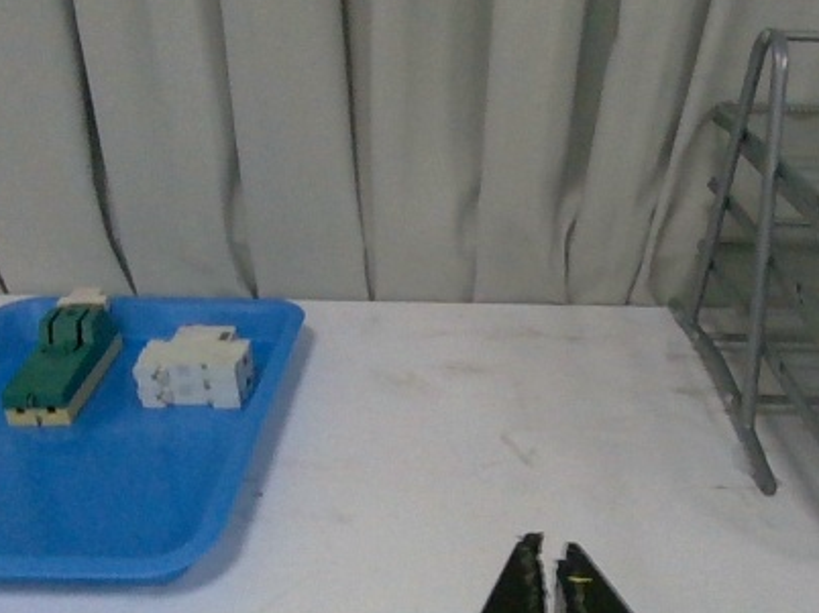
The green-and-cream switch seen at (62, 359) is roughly 5.6cm across.
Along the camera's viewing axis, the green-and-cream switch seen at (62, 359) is 60.1cm out.
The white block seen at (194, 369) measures 8.6cm across.
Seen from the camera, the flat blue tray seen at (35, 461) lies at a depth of 53.9cm.
